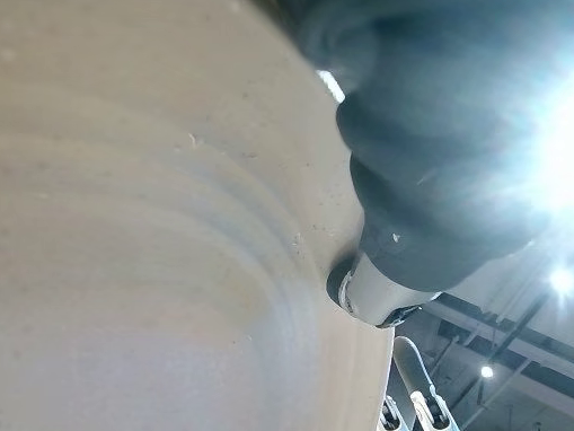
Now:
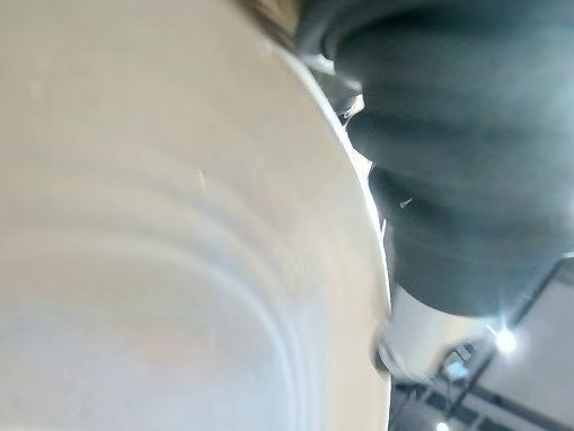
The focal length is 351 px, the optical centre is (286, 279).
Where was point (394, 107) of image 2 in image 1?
moved
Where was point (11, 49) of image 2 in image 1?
out of view
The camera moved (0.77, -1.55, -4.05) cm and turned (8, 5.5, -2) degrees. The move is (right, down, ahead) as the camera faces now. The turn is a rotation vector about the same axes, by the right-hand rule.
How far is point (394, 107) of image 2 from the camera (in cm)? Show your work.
Same point in image 1: it moved, so can't triangulate
Depth ~ 7.1 cm
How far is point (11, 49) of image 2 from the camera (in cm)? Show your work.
Same point in image 1: out of view, so can't triangulate
Depth ~ 6.2 cm
